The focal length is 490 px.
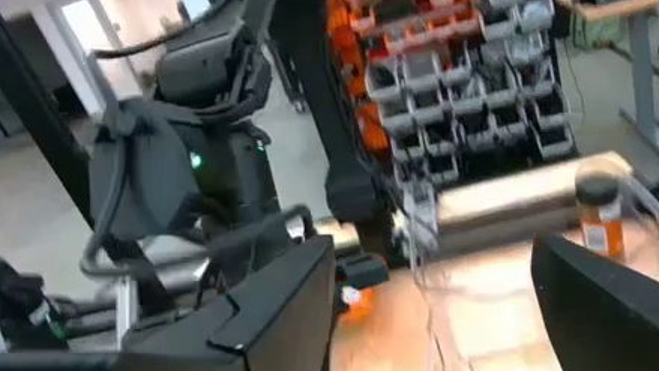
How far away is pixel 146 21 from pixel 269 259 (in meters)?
5.772

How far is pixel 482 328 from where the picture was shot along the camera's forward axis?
0.541m

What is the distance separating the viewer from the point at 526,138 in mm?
2200

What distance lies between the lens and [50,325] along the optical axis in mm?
868

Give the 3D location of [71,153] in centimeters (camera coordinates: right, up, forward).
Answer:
(-33.7, 4.2, 67.8)

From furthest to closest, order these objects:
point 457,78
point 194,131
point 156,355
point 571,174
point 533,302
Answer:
point 457,78, point 571,174, point 533,302, point 194,131, point 156,355

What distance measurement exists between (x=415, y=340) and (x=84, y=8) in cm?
582.4

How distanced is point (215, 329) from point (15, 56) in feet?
2.283

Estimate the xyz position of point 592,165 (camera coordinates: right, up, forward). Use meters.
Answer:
(0.424, 0.031, 0.739)

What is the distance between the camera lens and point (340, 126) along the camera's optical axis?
601 millimetres

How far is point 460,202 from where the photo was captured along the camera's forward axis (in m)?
0.775

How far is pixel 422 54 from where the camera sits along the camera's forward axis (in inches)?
86.25

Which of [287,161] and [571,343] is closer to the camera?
[571,343]

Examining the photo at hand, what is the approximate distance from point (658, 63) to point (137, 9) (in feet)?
16.451

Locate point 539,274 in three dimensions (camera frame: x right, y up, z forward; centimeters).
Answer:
(4.4, -1.9, 9.8)

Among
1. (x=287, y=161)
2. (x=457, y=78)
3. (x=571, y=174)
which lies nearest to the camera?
(x=571, y=174)

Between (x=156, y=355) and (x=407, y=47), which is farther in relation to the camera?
(x=407, y=47)

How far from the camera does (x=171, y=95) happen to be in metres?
0.351

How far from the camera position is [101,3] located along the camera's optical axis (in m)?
5.355

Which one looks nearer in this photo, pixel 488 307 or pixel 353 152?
pixel 488 307

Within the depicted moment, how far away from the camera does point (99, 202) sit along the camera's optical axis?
0.964 feet

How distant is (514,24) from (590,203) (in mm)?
1721

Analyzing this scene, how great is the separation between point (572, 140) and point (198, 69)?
223.4cm
